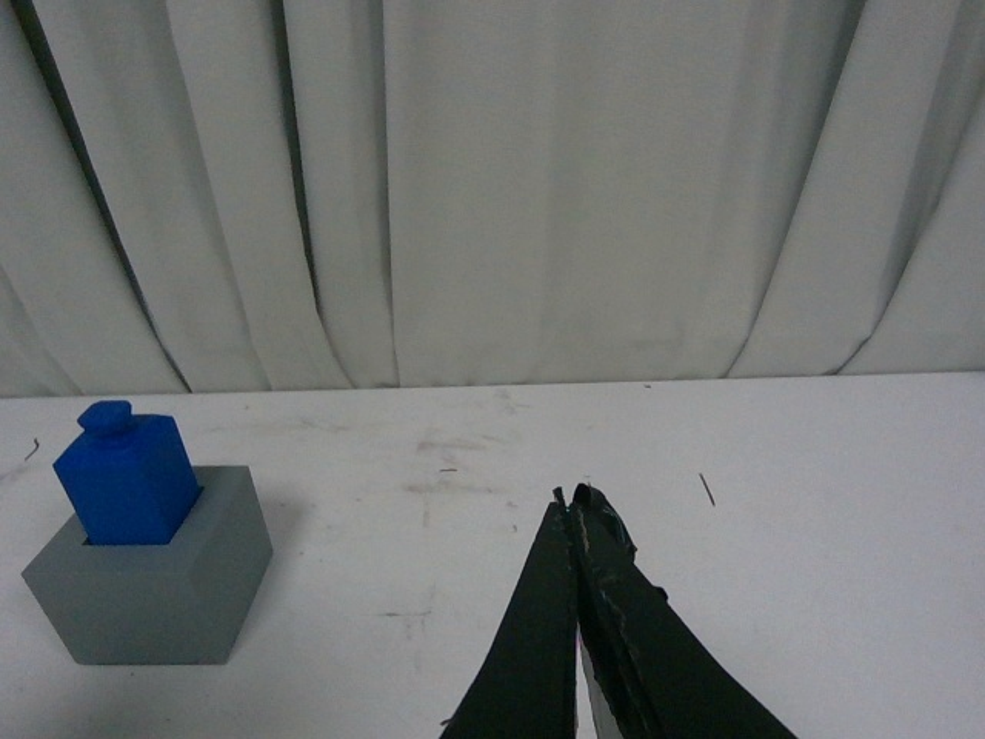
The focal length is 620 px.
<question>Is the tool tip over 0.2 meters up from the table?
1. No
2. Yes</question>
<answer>2</answer>
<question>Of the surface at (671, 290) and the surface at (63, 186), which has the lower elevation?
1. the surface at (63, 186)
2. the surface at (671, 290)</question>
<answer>2</answer>
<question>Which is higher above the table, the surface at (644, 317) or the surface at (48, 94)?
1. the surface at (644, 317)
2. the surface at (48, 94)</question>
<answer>2</answer>
